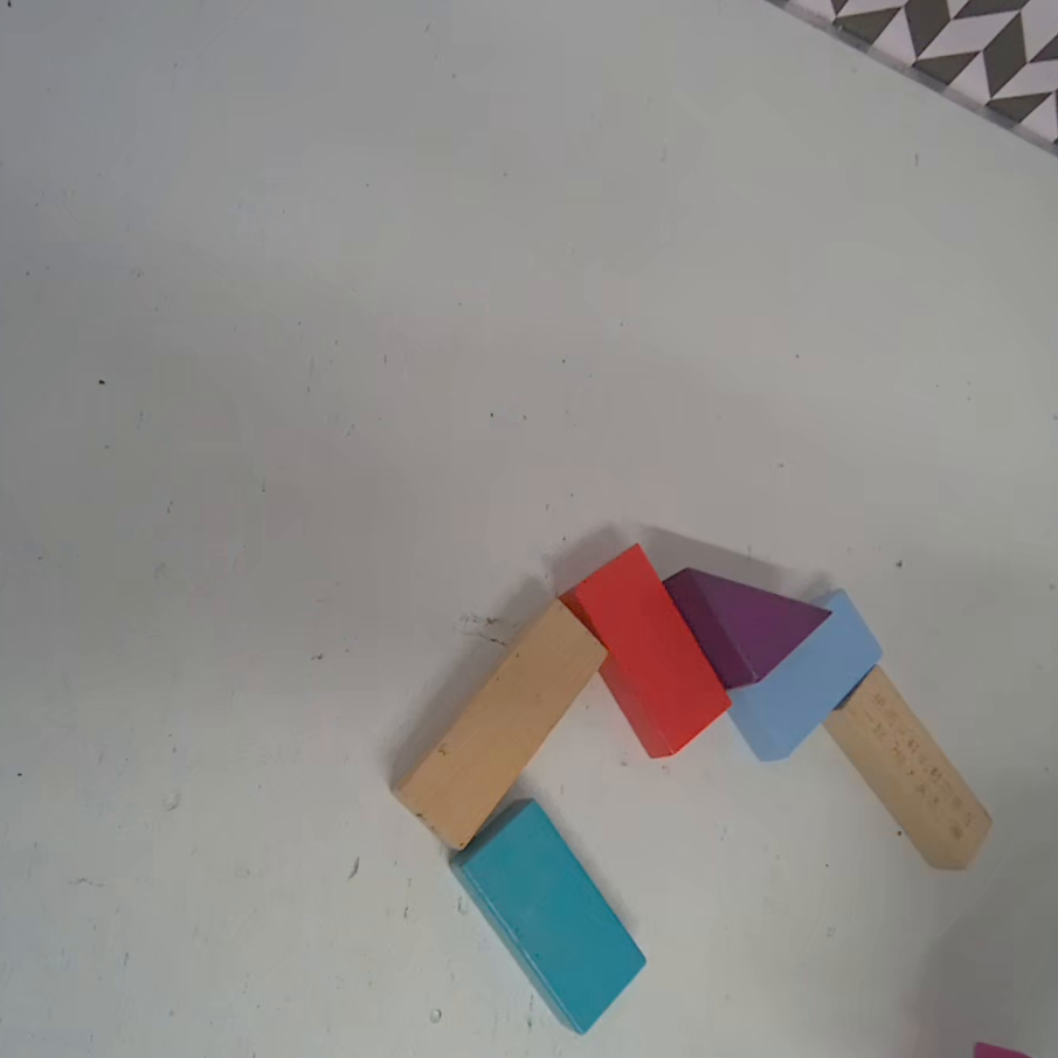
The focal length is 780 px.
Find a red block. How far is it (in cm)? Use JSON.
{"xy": [661, 677], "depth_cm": 25.6}
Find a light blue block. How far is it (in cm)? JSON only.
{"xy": [520, 872], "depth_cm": 22.9}
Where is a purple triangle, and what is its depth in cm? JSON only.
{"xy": [746, 623], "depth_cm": 25.5}
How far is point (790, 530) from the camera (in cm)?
30.9
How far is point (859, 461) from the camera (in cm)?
33.1
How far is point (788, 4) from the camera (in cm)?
36.5
